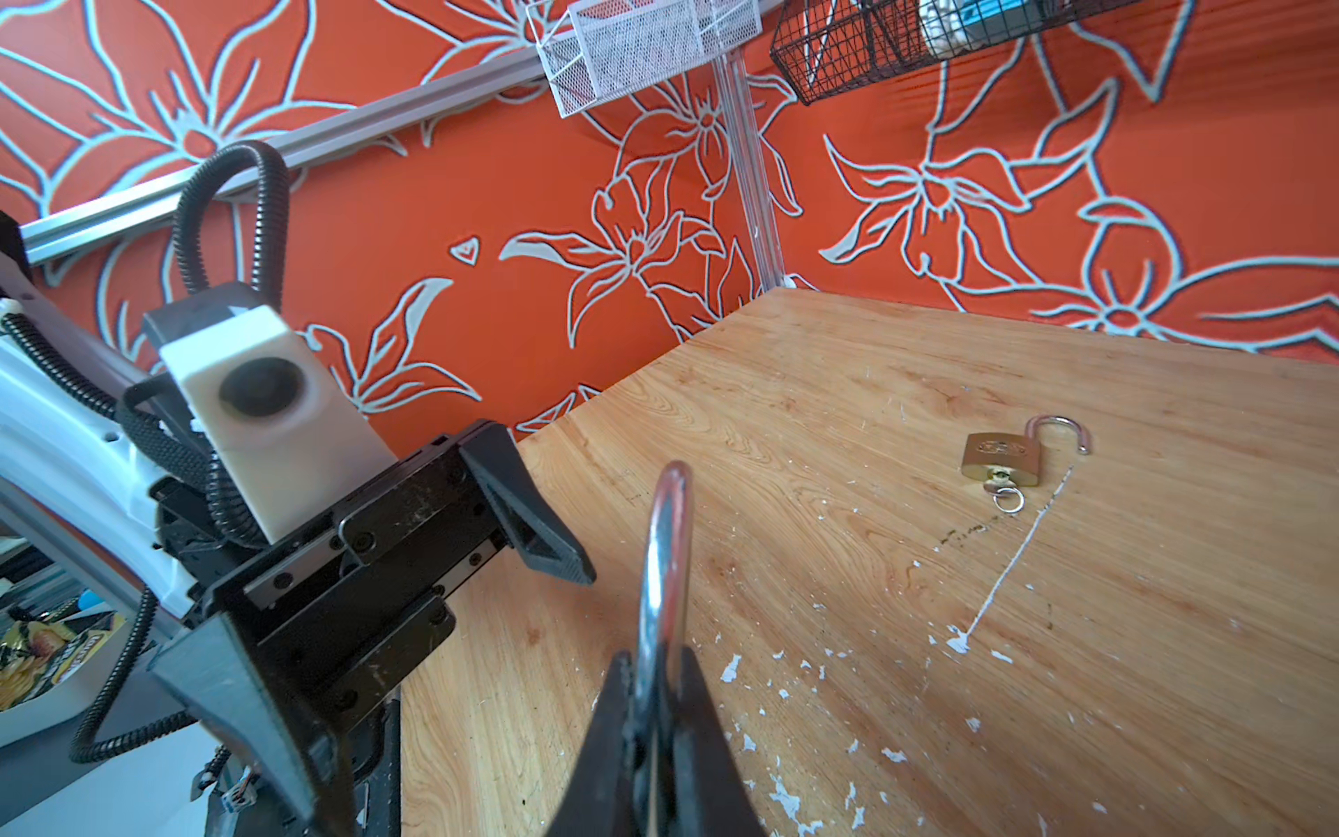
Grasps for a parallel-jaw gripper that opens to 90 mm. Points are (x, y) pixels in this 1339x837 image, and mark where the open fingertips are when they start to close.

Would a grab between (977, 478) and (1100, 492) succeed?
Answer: No

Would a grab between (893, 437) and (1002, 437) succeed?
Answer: No

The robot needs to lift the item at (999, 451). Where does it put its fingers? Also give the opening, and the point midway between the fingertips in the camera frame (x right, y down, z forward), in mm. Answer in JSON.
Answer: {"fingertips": [[946, 465], [1057, 474]], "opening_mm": 70, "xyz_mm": [273, 49, 370]}

